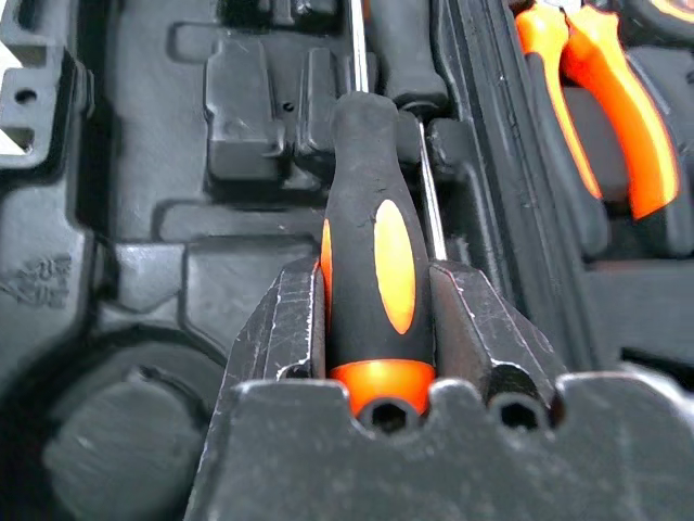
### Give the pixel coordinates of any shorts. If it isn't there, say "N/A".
N/A

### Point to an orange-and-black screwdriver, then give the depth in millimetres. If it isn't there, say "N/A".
(368, 163), 99 millimetres

